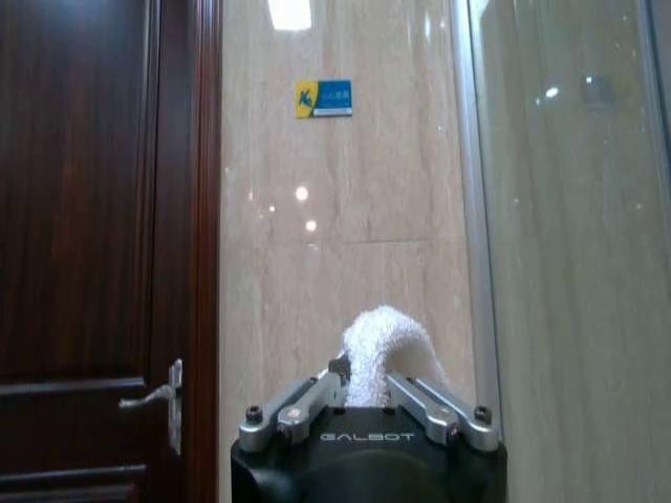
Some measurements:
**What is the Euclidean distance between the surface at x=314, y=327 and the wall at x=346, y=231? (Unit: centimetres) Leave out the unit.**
15.8

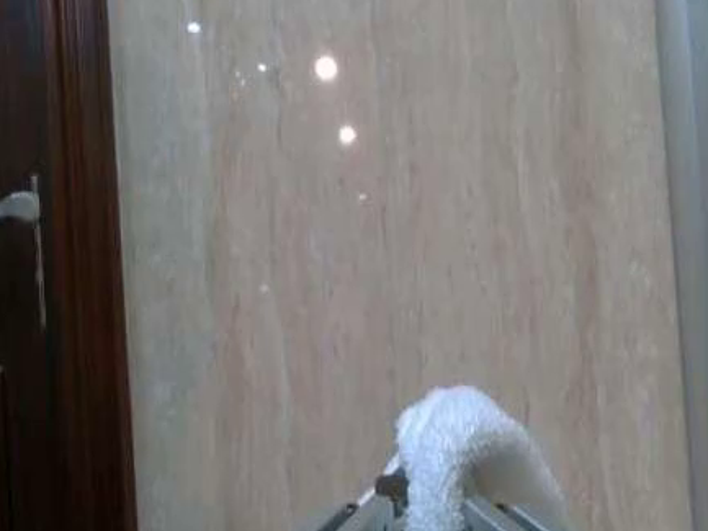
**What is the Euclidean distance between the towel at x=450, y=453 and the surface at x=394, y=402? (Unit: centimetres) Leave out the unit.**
29.7

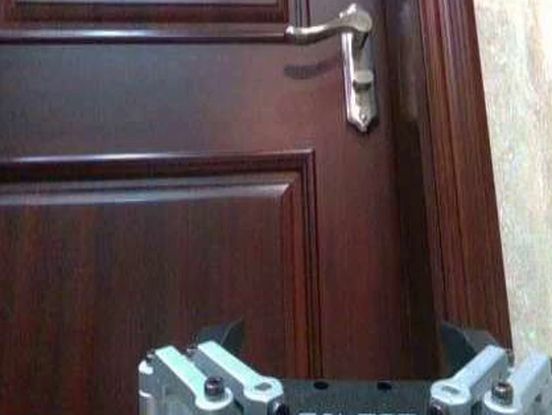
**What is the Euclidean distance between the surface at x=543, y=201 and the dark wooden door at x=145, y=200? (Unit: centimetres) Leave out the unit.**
47.9

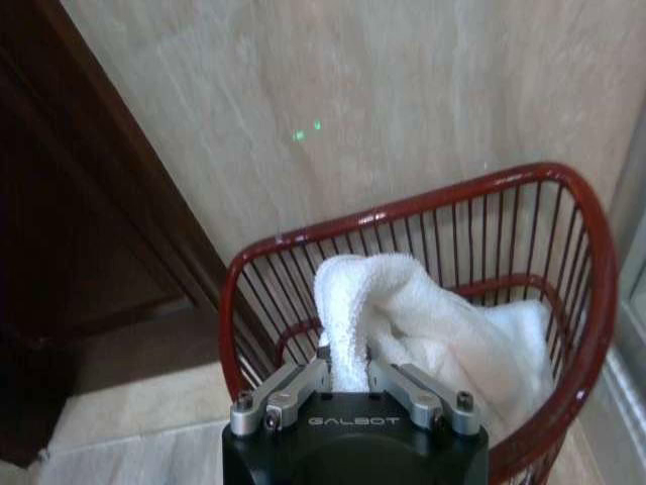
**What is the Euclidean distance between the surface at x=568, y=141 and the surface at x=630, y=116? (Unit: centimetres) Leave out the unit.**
5.2

